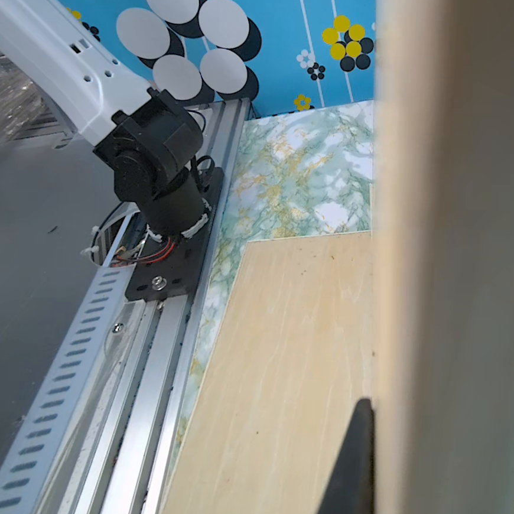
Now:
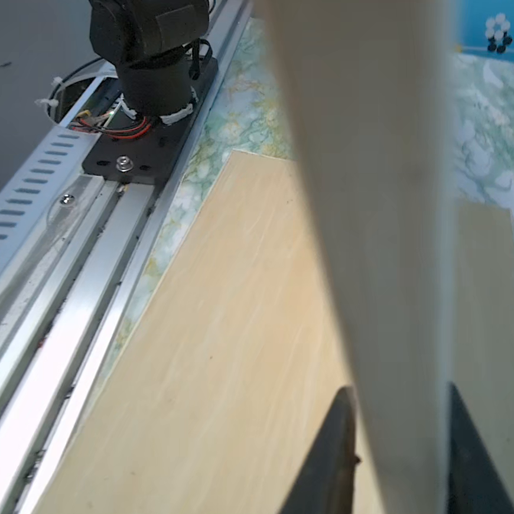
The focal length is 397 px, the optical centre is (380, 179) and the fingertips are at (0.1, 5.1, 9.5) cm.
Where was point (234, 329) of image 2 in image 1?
[274, 399]
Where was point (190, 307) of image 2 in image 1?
[233, 390]
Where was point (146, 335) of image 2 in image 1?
[199, 428]
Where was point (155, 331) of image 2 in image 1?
[206, 422]
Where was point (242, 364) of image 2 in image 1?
[286, 428]
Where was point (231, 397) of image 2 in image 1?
[280, 460]
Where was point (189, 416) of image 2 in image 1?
[247, 486]
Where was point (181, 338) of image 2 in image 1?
[229, 420]
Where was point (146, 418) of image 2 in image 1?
[211, 497]
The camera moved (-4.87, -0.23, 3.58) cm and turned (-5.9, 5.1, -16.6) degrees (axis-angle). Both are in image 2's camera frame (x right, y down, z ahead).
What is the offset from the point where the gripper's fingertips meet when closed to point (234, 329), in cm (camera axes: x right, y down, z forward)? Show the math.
In image 1: (274, 399)
Lens distortion: small
With the camera's turn undone = (274, 399) rotated by (5.9, -5.1, 16.6) degrees = (189, 312)
Parallax in x = 189 - 234 = -45 px
Pixels from centre = 189 - 380 = -191 px
Depth = (focal length * move right - pixels from centre * move ahead) / parallax = (397 * (-4.87) - (-191) * 3.58) / (-45) = (-1933.39 - (-683.78)) / (-45) = -1249.61 / (-45) = 27.8 cm
Right of the camera: about -10.3 cm
Down from the camera: about 9.9 cm
From the fingertips = (right, down, depth) - fingertips = (-10.3, 9.9, 27.8) - (0.1, 5.1, 9.5) = (-10.4, 4.8, 18.3) cm
Between the fingers? no
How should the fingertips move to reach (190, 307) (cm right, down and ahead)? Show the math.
In image 1: (233, 390)
Lens distortion: small, but non-square pixels can throw off triangulation
Depth: about 28.7 cm
Right of the camera: about -13.9 cm
Down from the camera: about 8.7 cm
From the fingertips = (right, down, depth) - fingertips = (-13.9, 8.7, 28.7) - (0.1, 5.1, 9.5) = (-14.0, 3.6, 19.2) cm
Between the fingers? no
